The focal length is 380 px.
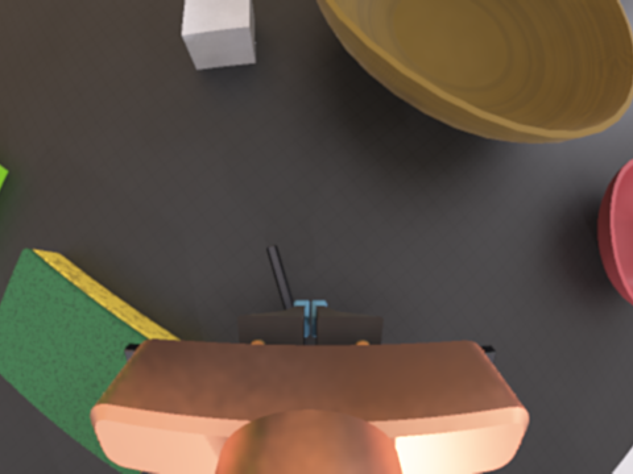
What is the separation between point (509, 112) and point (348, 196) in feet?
0.343

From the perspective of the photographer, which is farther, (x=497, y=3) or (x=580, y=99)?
(x=497, y=3)

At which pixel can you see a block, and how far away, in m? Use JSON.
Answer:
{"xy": [219, 32], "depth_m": 0.162}

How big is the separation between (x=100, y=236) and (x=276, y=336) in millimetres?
120

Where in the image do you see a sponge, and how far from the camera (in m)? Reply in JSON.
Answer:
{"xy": [63, 341], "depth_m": 0.141}

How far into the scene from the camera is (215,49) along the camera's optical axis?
0.579 feet

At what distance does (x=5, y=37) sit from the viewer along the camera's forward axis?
0.190 metres

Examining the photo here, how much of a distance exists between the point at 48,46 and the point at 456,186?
11.02 inches

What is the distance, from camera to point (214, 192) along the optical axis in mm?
185

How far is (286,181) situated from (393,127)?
6.5cm

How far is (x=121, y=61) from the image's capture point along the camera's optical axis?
0.191m

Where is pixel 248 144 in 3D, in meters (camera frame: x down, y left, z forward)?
(-0.048, 0.035, 0.189)

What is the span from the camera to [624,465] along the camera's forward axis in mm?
1052

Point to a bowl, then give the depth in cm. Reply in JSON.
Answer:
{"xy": [497, 61], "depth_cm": 20.0}

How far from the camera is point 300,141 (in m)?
0.190

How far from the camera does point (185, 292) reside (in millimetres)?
178

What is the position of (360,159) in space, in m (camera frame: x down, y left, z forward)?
(-0.040, -0.023, 0.191)

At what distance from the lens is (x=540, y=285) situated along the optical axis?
7.43 inches
